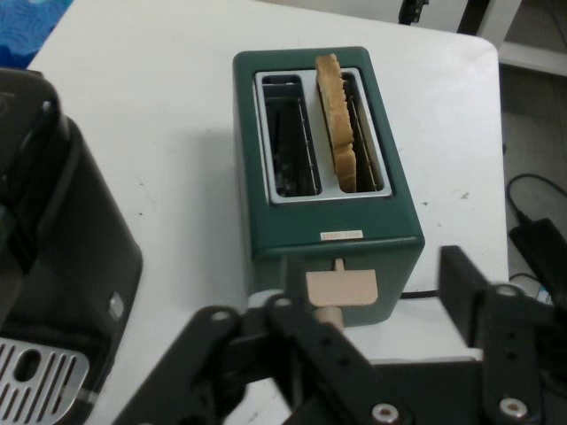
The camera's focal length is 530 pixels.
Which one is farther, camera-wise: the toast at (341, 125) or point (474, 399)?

The toast at (341, 125).

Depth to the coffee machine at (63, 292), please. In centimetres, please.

39.5 centimetres.

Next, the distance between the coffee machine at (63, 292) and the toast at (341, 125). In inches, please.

9.3 inches.

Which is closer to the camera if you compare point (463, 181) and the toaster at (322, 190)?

The toaster at (322, 190).

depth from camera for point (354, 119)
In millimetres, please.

465 millimetres.

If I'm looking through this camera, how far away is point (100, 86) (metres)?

0.672 metres.

